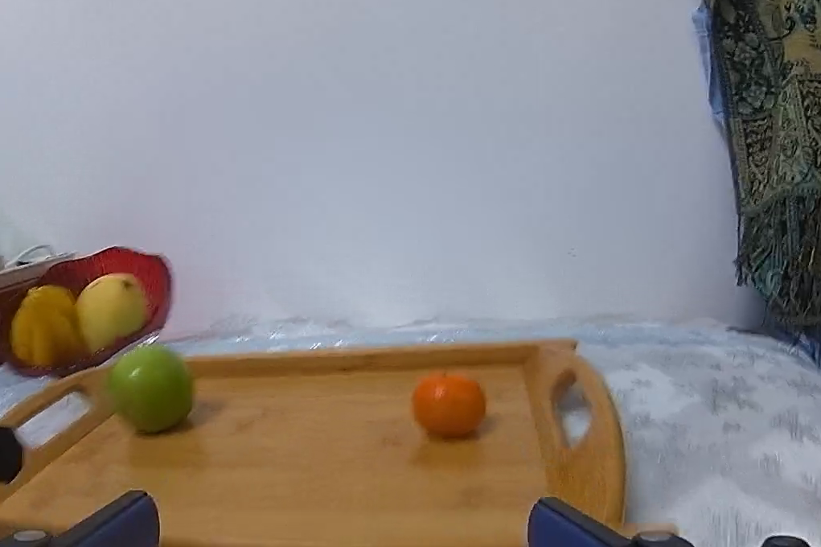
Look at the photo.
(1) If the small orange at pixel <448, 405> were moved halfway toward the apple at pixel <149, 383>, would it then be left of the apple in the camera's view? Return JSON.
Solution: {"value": "no"}
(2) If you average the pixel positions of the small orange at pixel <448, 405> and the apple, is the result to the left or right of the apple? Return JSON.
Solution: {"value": "right"}
